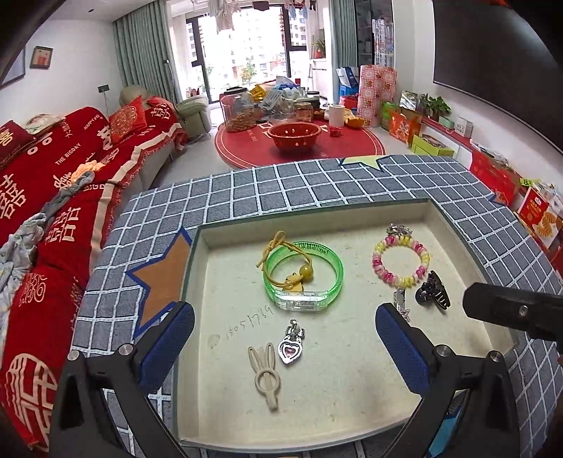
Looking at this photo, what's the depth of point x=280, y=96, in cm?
Roughly 98.3 centimetres.
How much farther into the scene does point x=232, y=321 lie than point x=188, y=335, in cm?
Roughly 8.4 centimetres.
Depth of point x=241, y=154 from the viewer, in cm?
Roughly 72.6 centimetres.
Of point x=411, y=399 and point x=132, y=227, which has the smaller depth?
Point x=411, y=399.
